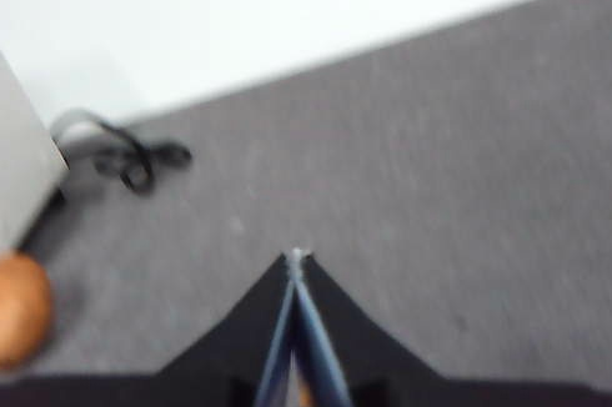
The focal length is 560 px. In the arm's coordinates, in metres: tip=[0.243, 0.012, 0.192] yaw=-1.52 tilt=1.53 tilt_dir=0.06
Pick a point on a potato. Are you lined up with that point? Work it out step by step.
Potato: pixel (8, 311)
Spot straight below the gripper: below the picture
Offset right in the picture: about -0.246 m
Offset up in the picture: about 0.214 m
Picture right, in the arm's axes = (cos(yaw), sin(yaw)) = (cos(-1.52), sin(-1.52)) = (0.051, -0.999)
Picture up, in the arm's axes = (-sin(yaw), cos(yaw)) = (0.999, 0.051)
Move = offset right * picture right + offset up * picture up = -0.246 * (0.051, -0.999) + 0.214 * (0.999, 0.051) = (0.201, 0.257) m
Target = tip + move = (0.243, 0.012) + (0.201, 0.257) = (0.444, 0.269) m
Length of the move = sqrt(0.201^2 + 0.257^2) = 0.326 m
Lined up (within 0.02 m)? 0.326 >= 0.02, so no
